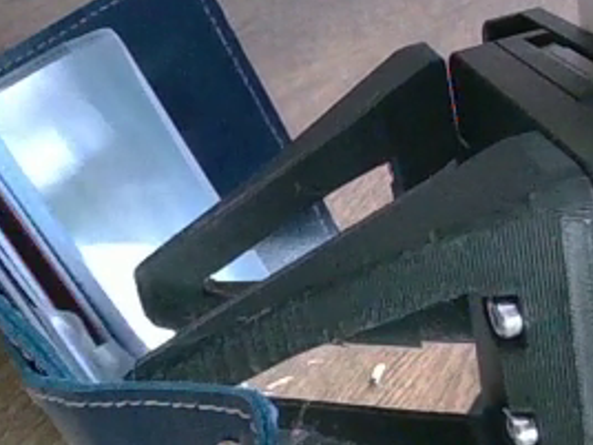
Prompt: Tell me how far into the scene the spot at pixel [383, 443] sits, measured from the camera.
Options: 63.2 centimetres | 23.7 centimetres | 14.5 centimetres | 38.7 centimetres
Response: 14.5 centimetres

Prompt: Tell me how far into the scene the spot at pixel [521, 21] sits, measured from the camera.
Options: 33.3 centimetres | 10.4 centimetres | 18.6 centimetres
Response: 18.6 centimetres

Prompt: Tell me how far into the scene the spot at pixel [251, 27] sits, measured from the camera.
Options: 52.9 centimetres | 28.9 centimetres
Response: 28.9 centimetres

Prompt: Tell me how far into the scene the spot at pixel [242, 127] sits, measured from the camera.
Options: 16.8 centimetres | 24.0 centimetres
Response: 24.0 centimetres

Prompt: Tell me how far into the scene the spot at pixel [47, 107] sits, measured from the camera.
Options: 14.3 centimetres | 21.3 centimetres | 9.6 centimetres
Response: 21.3 centimetres

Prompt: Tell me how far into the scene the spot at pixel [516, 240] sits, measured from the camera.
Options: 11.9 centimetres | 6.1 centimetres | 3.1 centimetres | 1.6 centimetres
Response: 11.9 centimetres

